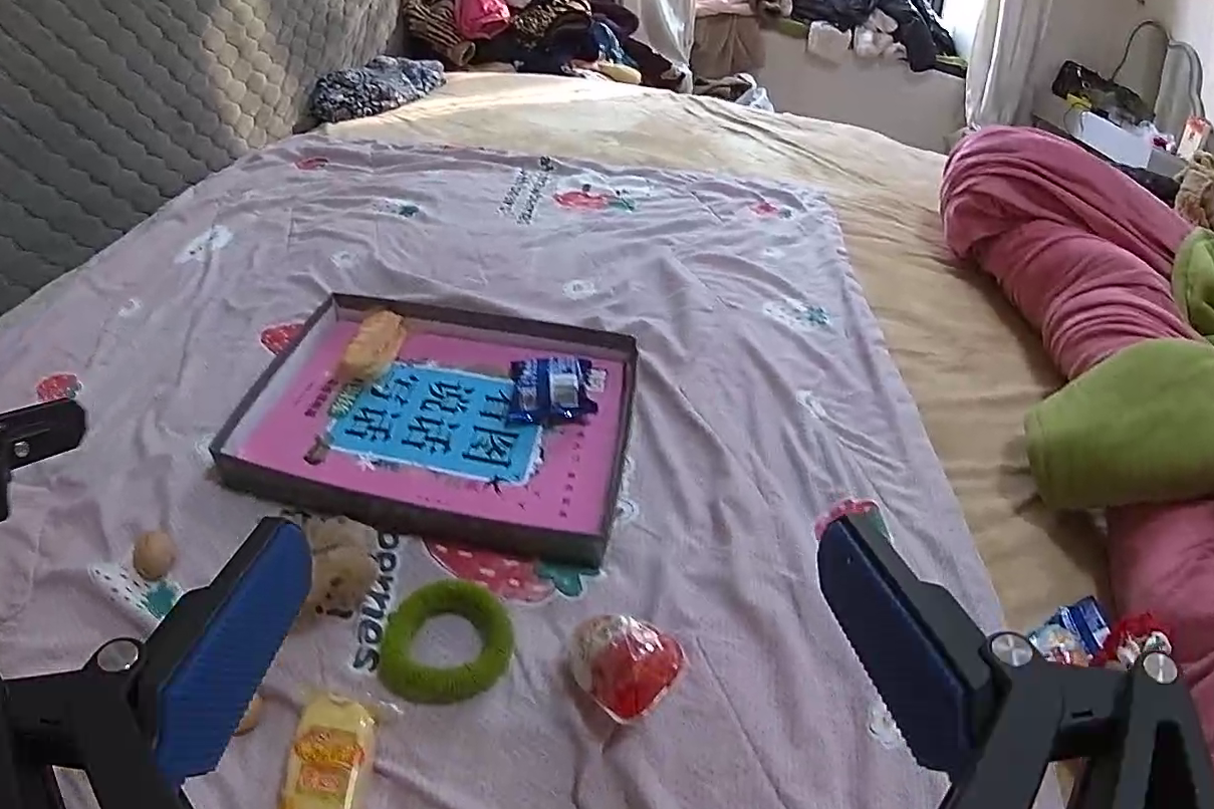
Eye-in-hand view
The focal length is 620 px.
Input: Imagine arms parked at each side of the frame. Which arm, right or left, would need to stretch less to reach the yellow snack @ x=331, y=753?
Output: Left.
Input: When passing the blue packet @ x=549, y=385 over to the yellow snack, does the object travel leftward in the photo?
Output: Yes.
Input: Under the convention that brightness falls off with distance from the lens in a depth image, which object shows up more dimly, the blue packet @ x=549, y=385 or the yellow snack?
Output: The blue packet.
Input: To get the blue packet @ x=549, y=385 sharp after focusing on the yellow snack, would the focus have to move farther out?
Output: Yes.
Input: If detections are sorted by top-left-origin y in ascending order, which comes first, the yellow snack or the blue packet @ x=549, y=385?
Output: The blue packet.
